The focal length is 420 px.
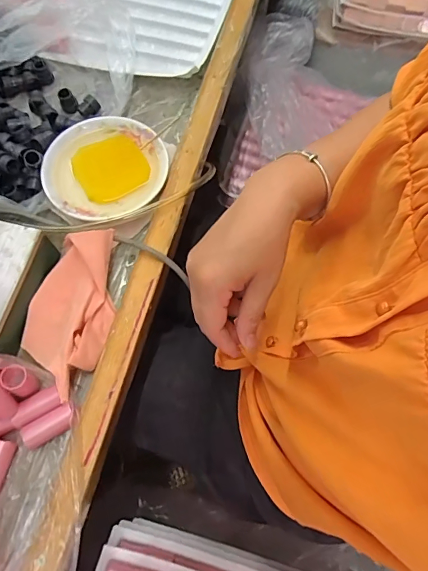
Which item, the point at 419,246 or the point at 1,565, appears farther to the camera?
the point at 1,565

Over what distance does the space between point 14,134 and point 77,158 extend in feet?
0.250

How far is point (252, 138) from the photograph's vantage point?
808 mm

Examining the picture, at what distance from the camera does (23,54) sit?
45.9cm

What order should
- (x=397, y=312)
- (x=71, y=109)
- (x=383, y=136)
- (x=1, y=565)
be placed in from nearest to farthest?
(x=397, y=312) → (x=383, y=136) → (x=1, y=565) → (x=71, y=109)

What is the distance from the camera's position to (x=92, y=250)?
405 mm

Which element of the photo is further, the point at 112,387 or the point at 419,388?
the point at 112,387

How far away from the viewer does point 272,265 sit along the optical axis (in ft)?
1.011

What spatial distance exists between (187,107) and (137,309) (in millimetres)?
281

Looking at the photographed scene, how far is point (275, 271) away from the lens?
0.311m

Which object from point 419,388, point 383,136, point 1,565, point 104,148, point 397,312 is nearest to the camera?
point 419,388

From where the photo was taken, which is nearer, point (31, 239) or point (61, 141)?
point (31, 239)

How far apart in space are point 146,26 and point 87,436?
0.522 metres

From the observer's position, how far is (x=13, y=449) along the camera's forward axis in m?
0.362

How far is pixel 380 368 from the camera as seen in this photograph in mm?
224

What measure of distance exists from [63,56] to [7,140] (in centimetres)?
16.6

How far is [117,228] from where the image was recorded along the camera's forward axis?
0.427 metres

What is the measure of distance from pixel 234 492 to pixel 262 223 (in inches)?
12.16

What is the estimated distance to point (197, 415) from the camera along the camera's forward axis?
1.453ft

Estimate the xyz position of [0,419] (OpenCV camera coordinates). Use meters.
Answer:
(-0.185, 0.116, 0.364)

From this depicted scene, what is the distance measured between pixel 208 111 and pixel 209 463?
1.306ft

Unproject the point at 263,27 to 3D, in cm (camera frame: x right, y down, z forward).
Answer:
(9.5, -50.1, 81.6)

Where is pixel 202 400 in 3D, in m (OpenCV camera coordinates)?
(-0.012, 0.122, 0.445)
